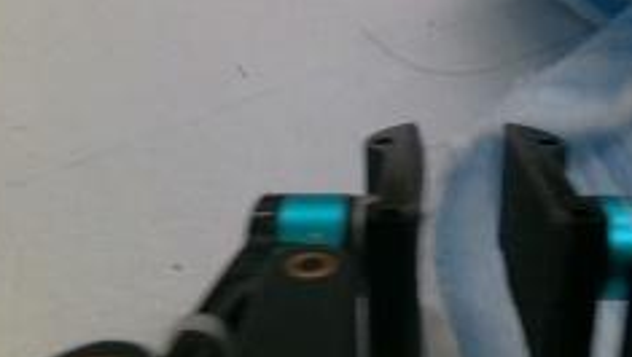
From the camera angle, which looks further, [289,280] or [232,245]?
[232,245]

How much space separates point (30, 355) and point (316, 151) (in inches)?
3.05

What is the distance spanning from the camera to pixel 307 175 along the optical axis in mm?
154

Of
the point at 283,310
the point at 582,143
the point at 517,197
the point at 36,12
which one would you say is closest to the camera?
the point at 283,310

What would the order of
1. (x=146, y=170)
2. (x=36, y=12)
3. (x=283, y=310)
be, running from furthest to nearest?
(x=36, y=12), (x=146, y=170), (x=283, y=310)

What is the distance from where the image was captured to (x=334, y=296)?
6.4cm

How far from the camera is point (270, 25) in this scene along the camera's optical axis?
0.194m

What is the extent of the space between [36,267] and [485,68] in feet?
0.436

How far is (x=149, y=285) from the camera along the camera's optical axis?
0.447ft

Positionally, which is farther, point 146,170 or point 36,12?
point 36,12

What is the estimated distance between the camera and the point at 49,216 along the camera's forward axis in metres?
0.148

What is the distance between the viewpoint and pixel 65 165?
0.158 meters

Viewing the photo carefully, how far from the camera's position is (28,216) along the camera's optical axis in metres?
0.149

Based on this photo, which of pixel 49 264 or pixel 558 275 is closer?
pixel 558 275

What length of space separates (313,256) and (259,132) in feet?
0.311

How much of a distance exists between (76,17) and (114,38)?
0.69 inches

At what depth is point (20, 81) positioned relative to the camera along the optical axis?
177 mm

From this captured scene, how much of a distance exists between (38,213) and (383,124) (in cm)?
8.8

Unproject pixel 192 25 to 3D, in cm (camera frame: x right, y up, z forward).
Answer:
(-3.9, 5.0, 19.4)

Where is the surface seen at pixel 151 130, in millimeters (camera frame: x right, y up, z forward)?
(-43, 13, 165)

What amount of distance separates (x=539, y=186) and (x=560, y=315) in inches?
0.70

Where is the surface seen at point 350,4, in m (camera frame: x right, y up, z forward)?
(0.012, 0.061, 0.201)

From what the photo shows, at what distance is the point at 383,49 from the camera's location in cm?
18.6
